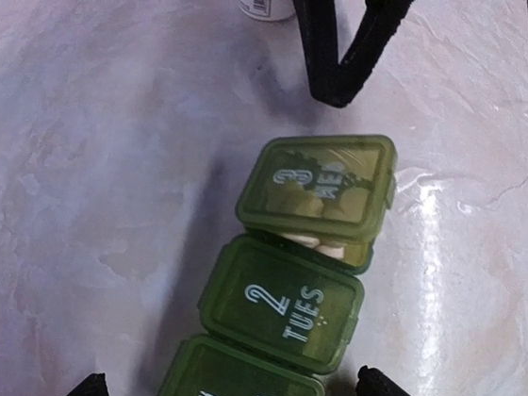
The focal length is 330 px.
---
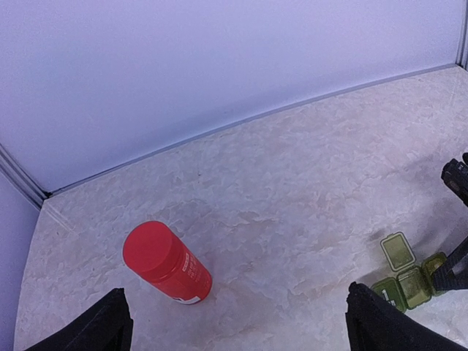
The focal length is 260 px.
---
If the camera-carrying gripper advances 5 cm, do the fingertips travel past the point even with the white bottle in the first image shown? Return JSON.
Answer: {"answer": false}
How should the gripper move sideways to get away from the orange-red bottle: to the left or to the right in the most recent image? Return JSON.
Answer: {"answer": "right"}
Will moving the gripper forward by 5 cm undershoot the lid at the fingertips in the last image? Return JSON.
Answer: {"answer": true}
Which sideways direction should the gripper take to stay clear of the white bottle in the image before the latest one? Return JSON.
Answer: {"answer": "left"}
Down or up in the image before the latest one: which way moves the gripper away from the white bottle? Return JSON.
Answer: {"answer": "down"}
